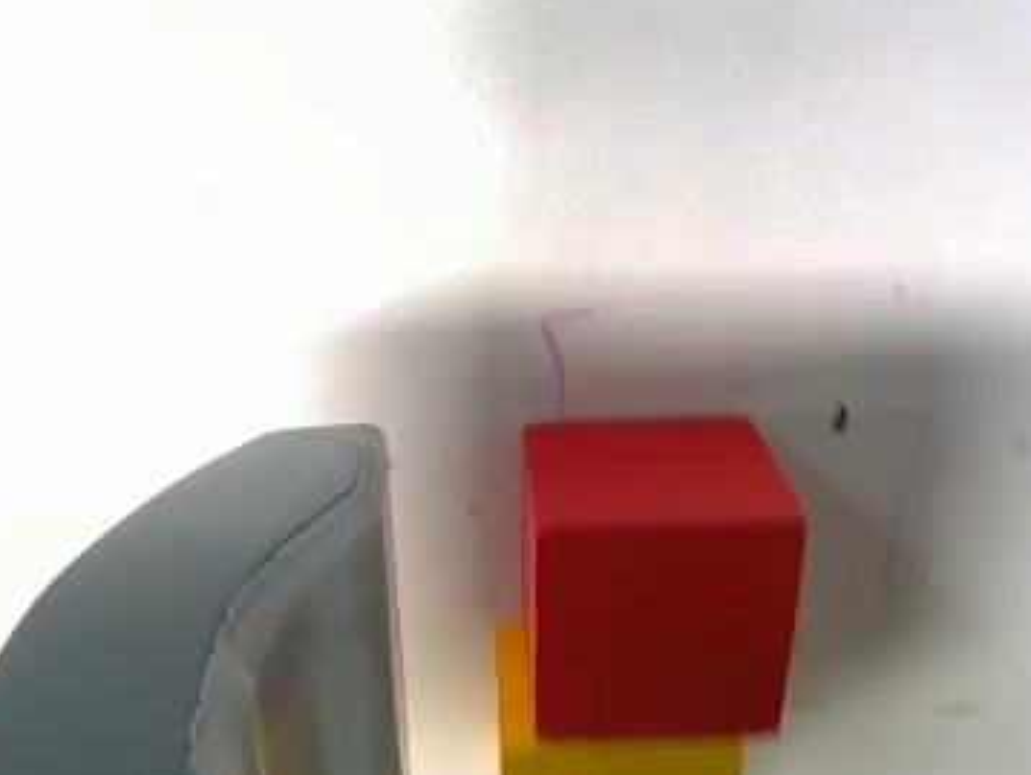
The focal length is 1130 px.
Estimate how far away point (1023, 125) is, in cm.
17.5
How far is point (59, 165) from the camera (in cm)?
18.6
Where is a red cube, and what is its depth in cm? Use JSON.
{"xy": [658, 522], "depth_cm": 16.7}
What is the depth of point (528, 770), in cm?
19.6
